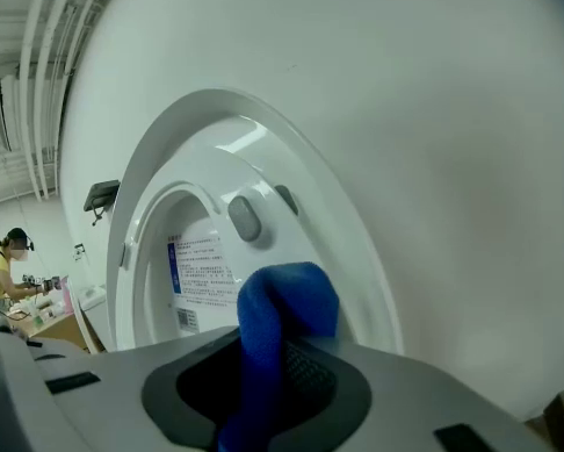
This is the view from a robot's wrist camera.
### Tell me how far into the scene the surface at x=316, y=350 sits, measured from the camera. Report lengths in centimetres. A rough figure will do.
7 cm

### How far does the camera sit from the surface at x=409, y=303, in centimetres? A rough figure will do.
19 cm

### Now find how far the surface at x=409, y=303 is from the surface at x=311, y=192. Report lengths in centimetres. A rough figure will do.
19 cm

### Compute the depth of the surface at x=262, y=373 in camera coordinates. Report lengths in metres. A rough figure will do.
0.08 m

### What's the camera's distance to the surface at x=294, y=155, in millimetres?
165 mm

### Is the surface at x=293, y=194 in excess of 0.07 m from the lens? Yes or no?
Yes

